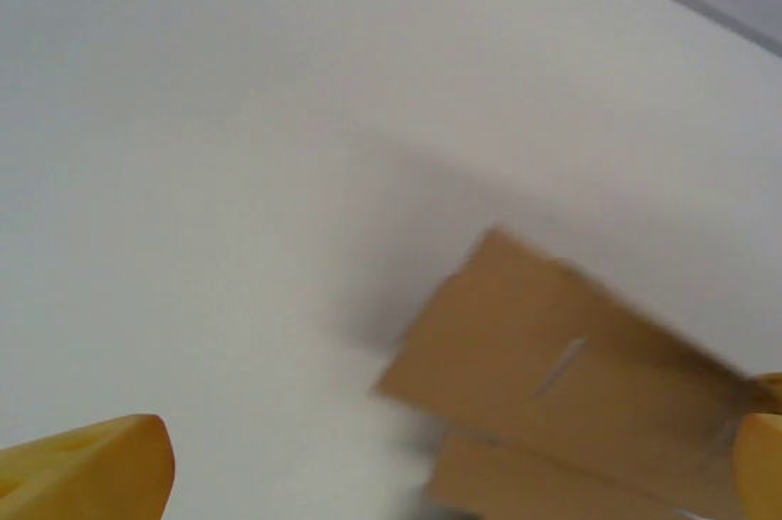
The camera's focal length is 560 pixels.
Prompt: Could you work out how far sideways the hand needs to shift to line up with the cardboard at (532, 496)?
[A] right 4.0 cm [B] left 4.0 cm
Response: [A] right 4.0 cm

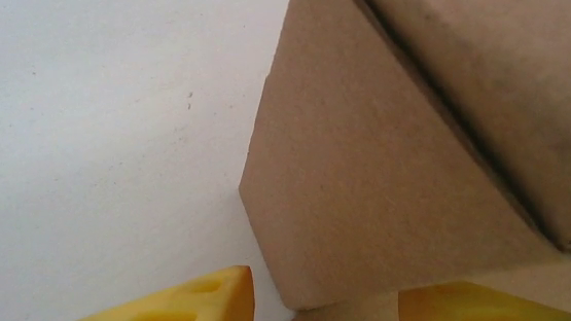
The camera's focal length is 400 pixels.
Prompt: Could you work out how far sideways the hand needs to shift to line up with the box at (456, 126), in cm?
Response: right 1.2 cm

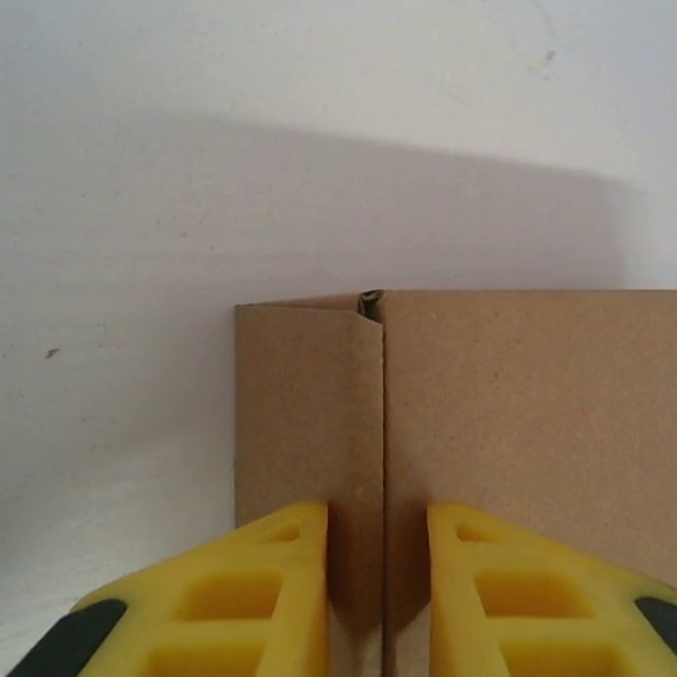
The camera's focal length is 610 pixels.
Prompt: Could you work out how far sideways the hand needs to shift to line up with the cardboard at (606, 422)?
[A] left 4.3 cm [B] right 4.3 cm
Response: [B] right 4.3 cm

